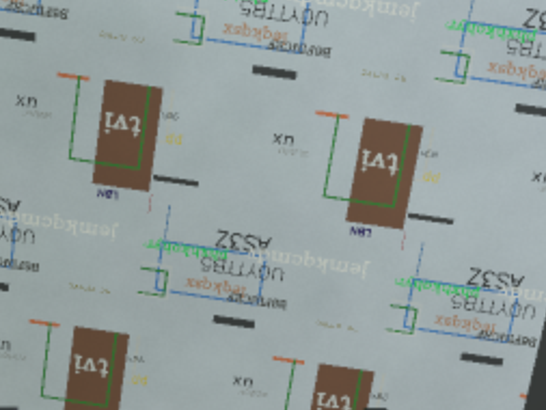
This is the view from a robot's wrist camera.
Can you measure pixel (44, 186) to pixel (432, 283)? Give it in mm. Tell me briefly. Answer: Around 121 millimeters.
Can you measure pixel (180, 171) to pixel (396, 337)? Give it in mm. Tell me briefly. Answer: Around 84 millimeters.
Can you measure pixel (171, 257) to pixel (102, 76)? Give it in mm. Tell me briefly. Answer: Around 58 millimeters.
